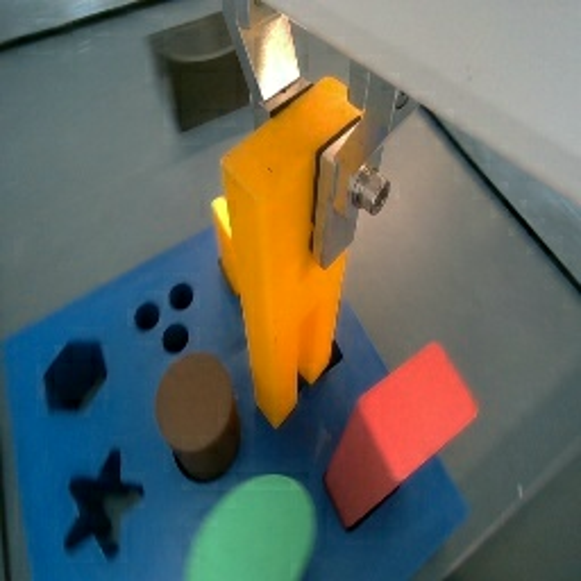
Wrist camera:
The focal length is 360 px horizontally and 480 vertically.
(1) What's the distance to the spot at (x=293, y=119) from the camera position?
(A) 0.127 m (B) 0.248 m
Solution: (A) 0.127 m
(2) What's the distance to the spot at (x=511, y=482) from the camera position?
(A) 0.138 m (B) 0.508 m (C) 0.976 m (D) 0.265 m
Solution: (D) 0.265 m
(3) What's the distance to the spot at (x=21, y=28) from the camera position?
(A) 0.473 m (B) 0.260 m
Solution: (A) 0.473 m
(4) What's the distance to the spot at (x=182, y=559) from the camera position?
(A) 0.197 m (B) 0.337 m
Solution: (A) 0.197 m
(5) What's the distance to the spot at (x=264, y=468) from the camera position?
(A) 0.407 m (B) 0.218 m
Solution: (B) 0.218 m
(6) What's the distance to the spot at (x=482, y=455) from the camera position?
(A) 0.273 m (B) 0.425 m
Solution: (A) 0.273 m
